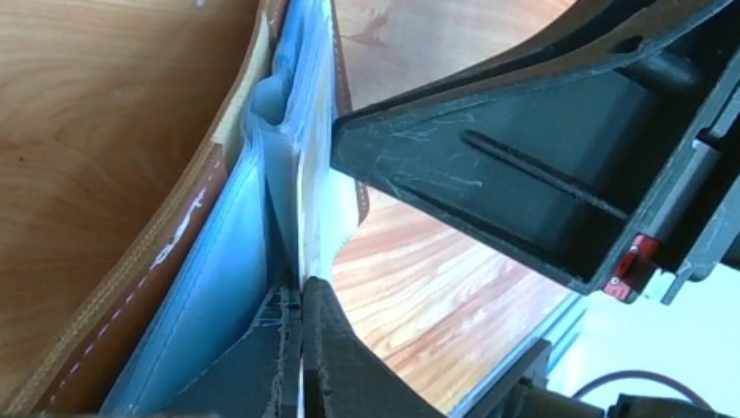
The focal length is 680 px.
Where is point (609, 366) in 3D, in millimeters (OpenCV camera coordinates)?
(254, 168, 751)

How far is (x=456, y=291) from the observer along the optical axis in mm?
363

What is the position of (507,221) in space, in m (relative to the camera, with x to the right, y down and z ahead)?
(0.038, 0.003, 0.194)

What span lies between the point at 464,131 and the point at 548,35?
0.05 metres

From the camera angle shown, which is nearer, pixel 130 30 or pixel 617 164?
pixel 130 30

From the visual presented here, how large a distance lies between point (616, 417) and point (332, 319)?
0.40m

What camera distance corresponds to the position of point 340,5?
0.20 metres

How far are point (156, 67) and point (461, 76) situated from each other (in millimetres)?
95

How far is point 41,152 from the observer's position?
0.405 feet

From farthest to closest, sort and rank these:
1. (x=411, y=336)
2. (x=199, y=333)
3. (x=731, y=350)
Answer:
(x=731, y=350) → (x=411, y=336) → (x=199, y=333)

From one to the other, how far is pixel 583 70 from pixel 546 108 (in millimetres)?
14

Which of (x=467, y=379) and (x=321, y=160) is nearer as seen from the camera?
(x=321, y=160)

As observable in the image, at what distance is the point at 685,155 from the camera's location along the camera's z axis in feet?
0.59

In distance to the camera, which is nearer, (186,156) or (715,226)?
(186,156)

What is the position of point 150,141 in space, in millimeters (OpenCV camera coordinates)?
(-49, -15, 148)

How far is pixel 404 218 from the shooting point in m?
0.28

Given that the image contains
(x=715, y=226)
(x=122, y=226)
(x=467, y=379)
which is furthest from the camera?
(x=467, y=379)

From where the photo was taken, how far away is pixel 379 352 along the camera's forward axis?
0.957 ft

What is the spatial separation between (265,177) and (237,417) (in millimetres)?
64

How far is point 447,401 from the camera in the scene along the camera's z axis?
1.286 ft

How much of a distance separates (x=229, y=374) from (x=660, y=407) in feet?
1.39

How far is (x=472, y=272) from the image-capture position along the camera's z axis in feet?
1.25

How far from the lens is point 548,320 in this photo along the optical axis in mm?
602
